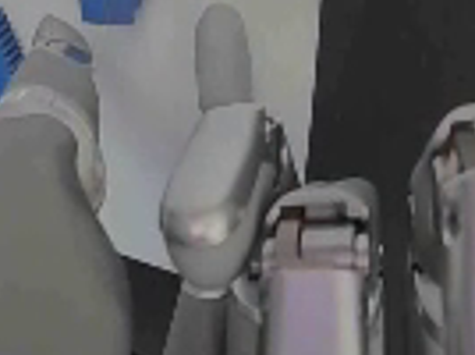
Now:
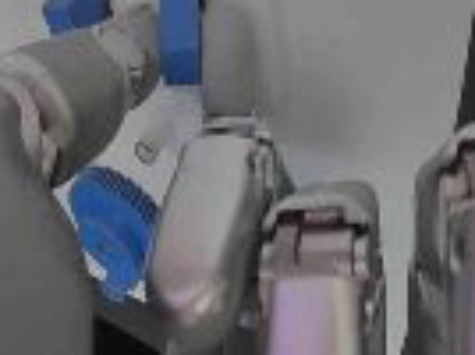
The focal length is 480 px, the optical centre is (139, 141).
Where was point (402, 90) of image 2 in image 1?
out of view
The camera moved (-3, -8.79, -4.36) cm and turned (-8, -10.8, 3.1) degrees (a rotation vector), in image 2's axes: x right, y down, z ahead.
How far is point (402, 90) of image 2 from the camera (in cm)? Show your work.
Match in image 1: out of view, so can't triangulate
Depth ~ 12.3 cm
